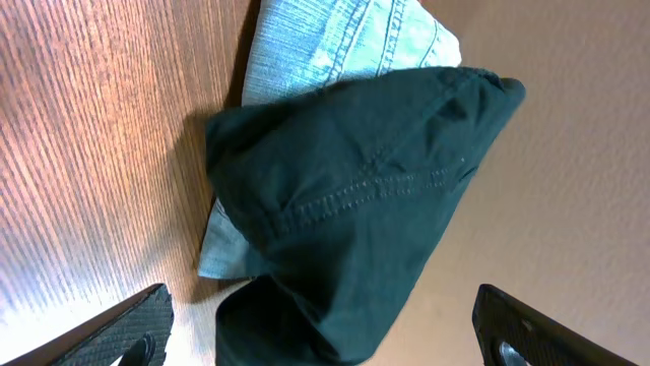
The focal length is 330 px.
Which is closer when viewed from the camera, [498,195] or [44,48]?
[44,48]

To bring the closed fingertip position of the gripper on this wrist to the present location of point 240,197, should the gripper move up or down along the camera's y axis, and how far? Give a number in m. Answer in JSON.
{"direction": "up", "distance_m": 0.027}

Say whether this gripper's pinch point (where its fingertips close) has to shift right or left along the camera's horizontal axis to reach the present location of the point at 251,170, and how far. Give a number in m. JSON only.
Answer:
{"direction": "left", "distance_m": 0.035}

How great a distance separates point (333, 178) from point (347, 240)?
3.2 centimetres

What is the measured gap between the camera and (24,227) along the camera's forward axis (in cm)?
15.4

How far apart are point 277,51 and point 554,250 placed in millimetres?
329

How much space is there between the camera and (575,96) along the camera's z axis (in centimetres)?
28.2

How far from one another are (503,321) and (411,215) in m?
0.109

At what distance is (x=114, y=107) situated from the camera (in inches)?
6.40

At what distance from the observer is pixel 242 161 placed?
162 mm

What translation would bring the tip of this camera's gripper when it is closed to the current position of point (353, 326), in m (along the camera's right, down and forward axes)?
(0.016, 0.042, 0.079)

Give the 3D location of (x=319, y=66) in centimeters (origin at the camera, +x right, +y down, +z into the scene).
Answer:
(-0.4, -6.7, 18.9)

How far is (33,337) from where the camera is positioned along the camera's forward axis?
17.7 cm

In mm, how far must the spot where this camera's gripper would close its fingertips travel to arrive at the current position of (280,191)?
75

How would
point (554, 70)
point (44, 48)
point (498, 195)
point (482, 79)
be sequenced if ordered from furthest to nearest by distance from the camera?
point (498, 195), point (554, 70), point (482, 79), point (44, 48)

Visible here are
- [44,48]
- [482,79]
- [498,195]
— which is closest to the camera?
[44,48]

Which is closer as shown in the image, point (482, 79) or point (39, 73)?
point (39, 73)

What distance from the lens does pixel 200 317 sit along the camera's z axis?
0.276 metres

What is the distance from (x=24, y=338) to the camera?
0.571 feet

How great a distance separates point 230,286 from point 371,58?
218mm

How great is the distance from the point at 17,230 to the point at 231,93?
129 millimetres

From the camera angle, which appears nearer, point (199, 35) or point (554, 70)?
point (199, 35)

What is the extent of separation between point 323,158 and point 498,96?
133 mm

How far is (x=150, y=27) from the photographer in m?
0.161

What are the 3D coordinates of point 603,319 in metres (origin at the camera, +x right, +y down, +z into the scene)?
(0.272, 0.133, 0.319)

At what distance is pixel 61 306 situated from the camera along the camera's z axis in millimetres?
182

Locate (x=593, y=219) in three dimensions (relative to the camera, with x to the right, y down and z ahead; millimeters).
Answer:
(246, 32, 299)
